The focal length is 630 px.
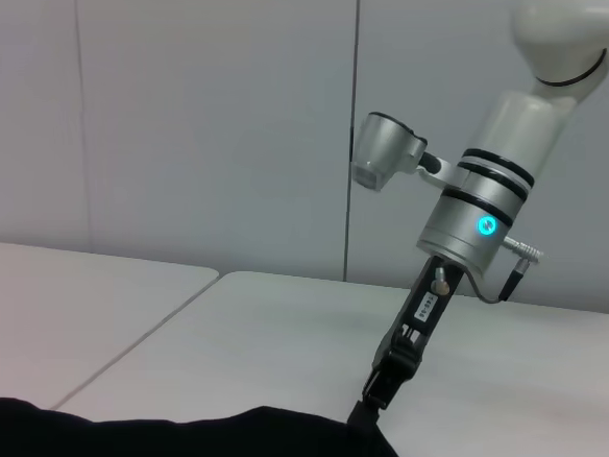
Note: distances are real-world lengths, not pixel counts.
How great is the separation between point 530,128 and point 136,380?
391 millimetres

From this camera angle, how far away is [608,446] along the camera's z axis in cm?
49.6

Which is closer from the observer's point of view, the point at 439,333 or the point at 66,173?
the point at 439,333

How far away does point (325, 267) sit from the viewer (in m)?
0.867

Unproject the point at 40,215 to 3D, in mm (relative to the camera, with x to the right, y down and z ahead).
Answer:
(-386, -19, 937)

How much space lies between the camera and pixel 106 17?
33.16 inches

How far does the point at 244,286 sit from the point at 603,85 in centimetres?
48.7

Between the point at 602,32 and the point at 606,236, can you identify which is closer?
the point at 602,32

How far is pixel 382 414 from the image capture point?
20.83 inches

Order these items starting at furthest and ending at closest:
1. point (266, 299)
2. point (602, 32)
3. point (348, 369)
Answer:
point (266, 299)
point (348, 369)
point (602, 32)

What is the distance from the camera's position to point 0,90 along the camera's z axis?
0.899m

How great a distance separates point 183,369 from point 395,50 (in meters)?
0.451

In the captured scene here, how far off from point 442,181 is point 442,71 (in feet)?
1.066

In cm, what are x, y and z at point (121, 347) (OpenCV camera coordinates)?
(-18.1, 11.8, 63.1)

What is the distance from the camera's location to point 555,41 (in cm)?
43.6

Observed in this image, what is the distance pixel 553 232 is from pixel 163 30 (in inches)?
21.93

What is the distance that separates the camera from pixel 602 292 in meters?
0.794

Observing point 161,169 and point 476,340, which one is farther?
point 161,169

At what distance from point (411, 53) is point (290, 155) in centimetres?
19.9

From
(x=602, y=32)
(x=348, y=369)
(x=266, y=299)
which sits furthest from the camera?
(x=266, y=299)

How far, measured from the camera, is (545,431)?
0.514 metres

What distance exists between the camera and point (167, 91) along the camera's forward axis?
0.851m

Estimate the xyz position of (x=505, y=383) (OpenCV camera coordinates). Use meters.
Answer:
(0.185, 0.143, 0.588)
